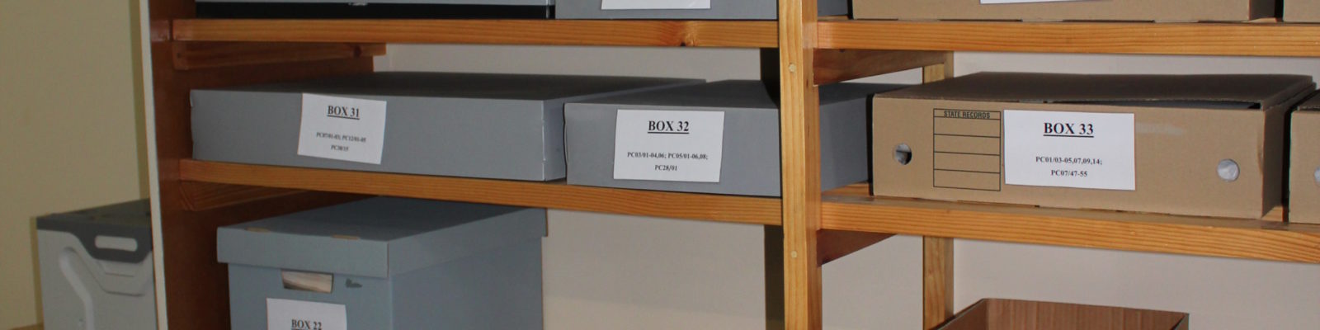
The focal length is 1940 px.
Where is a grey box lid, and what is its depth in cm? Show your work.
Location: (378, 237)
Edge pixels: (219, 247), (544, 223)
Apparent span = √((544 − 219)² + (247 − 223)²) = 326 px
True span ≈ 37.0 cm
Depth = focal length × true span ÷ apparent span = 1940 × 37.0 ÷ 326 = 220.2 cm
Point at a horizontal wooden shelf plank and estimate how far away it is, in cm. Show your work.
Location: (488, 35)
Edge pixels: (172, 30), (774, 35)
Apparent span = √((774 − 172)² + (35 − 30)²) = 602 px
True span ≈ 60.1 cm
Depth = focal length × true span ÷ apparent span = 1940 × 60.1 ÷ 602 = 193.7 cm
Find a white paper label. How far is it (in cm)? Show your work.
Location: (1069, 149)
Edge pixels: (1003, 144), (1134, 153)
Apparent span = √((1134 − 1003)² + (153 − 144)²) = 131 px
True span ≈ 11.8 cm
Depth = focal length × true span ÷ apparent span = 1940 × 11.8 ÷ 131 = 174.7 cm
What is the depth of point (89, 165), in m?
2.962
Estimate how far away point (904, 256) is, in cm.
230.3
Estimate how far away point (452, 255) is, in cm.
223.1
